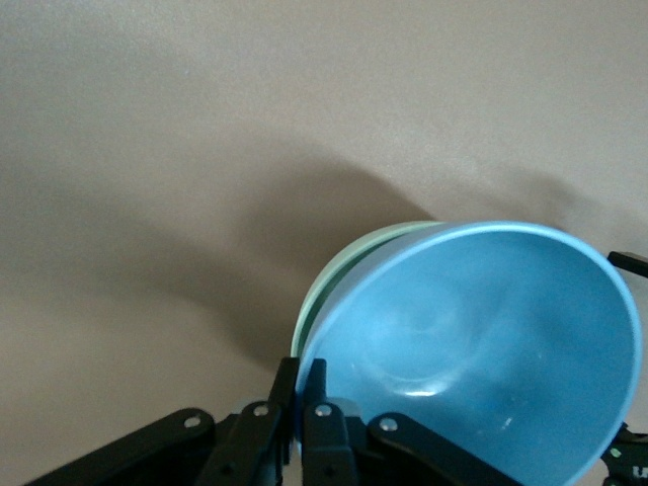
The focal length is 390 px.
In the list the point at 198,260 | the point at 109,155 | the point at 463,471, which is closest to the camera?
the point at 463,471

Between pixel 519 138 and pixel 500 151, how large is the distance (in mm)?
13

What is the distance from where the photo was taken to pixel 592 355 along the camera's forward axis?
0.162 meters

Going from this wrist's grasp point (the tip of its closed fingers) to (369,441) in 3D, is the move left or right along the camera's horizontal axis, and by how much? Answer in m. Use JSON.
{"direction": "right", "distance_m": 0.022}

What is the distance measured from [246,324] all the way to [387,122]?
141mm

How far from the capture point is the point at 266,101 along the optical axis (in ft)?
0.654

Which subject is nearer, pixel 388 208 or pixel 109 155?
pixel 109 155

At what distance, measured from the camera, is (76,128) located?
190mm

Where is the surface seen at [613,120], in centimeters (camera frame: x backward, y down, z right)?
(-23.0, -7.5, 16.9)

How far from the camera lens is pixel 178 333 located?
0.230 metres

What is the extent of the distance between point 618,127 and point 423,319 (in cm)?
16.9

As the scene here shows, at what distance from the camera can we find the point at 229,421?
0.398ft

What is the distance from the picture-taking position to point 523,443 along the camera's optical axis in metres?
0.178

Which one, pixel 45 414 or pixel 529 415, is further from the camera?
pixel 45 414

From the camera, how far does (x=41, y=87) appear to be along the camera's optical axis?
0.183 metres

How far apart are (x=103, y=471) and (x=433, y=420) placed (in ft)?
0.501

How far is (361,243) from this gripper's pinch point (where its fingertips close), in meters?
0.076

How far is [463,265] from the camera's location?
17.9cm

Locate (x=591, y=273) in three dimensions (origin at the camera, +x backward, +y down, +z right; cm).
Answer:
(-14.8, 1.0, 10.1)

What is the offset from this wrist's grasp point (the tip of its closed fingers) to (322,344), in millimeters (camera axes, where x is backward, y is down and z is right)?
(-12, -18, 8)

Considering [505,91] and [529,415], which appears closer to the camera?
[529,415]

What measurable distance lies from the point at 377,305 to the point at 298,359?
0.050m

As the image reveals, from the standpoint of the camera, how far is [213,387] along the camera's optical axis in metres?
0.244

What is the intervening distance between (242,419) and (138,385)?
15.6 cm

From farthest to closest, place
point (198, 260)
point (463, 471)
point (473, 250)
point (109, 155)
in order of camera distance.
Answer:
1. point (198, 260)
2. point (109, 155)
3. point (473, 250)
4. point (463, 471)

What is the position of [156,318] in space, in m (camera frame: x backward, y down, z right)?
(-0.225, 0.041, -0.098)

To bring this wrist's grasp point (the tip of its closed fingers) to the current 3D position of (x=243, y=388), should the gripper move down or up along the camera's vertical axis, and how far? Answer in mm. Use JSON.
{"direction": "down", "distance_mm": 27}
